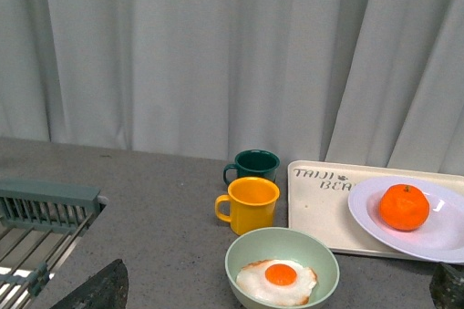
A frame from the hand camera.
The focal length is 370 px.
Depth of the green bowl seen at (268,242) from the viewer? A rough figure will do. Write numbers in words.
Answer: Forty-eight centimetres
